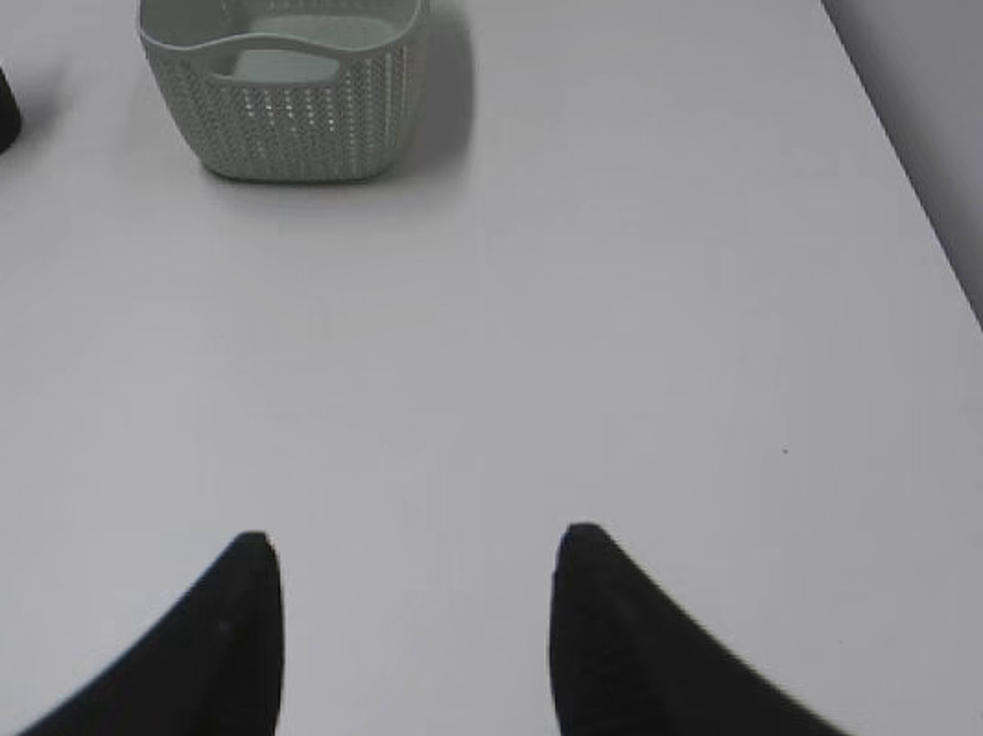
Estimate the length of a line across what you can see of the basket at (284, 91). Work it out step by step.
Actual size ≈ 13.4 cm
Edge pixels: (161, 90), (419, 90)
Size in the image = 419 - 161 = 258 px
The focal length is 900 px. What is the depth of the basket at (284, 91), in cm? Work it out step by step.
Depth = focal length · actual size / size in the image = 900 · 13.4 / 258 = 46.7 cm
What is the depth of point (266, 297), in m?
0.455
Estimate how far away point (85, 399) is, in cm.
41.6
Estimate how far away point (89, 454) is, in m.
0.396
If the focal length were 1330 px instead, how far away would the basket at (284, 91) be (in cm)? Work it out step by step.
Depth = focal length · actual size / size in the image = 1330 · 13.4 / 258 = 69.1 cm
